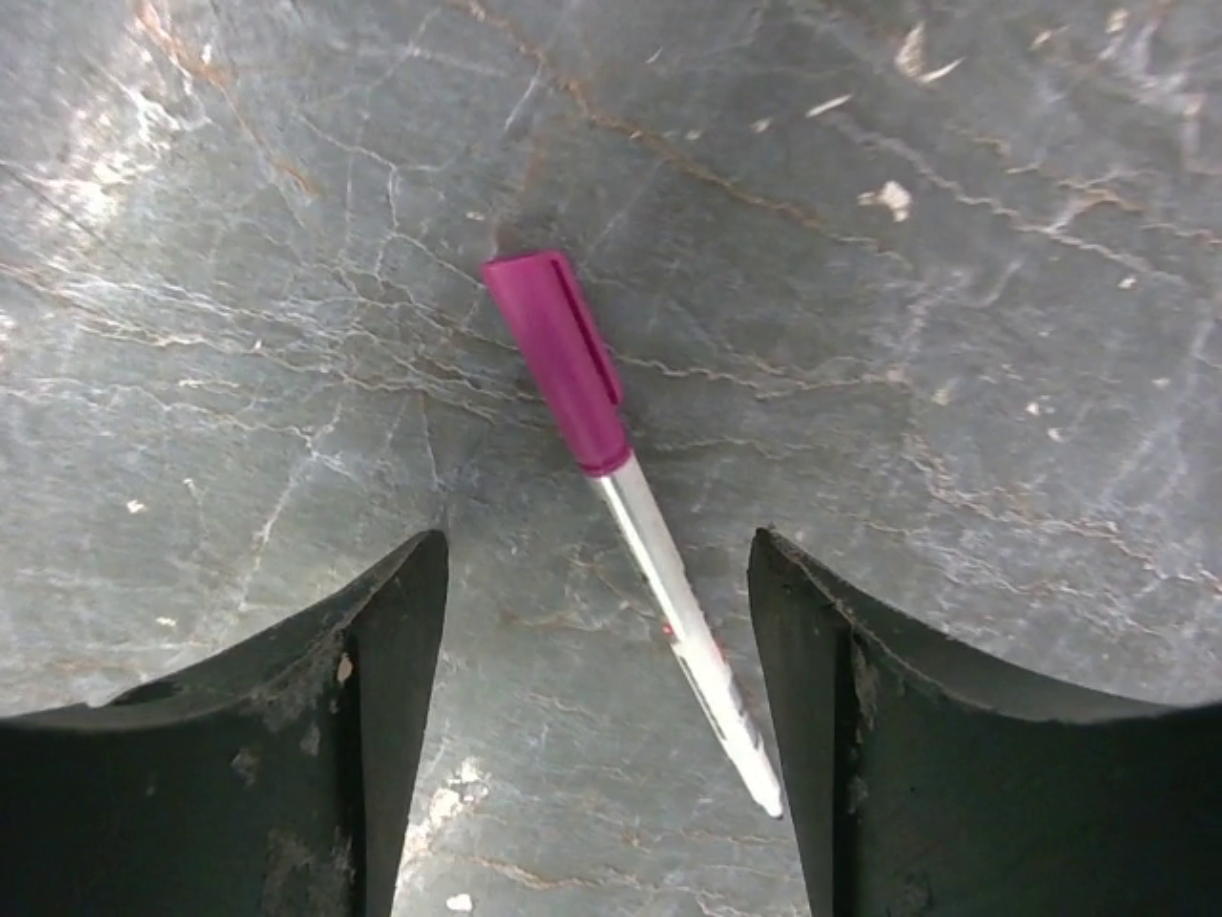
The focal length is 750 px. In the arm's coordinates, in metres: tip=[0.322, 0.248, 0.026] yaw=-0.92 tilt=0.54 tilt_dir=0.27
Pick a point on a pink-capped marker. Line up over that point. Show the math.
Pink-capped marker: at (537, 291)
Spot straight below the gripper: (584, 525)
Offset right in the image ≈ -0.009 m
Offset up in the image ≈ 0.051 m
Image right, in the arm's axes = (cos(yaw), sin(yaw)) = (cos(-0.92), sin(-0.92)) = (0.606, -0.796)
Image up, in the arm's axes = (-sin(yaw), cos(yaw)) = (0.796, 0.606)
Move = offset right × image right + offset up × image up = -0.009 × (0.606, -0.796) + 0.051 × (0.796, 0.606) = (0.035, 0.038) m
New position = tip + move = (0.322, 0.248) + (0.035, 0.038) = (0.357, 0.286) m
Distance to move = √(0.035² + 0.038²) = 0.052 m
Lined up before moving (within 0.02 m)? 0.052 ≥ 0.02, so no
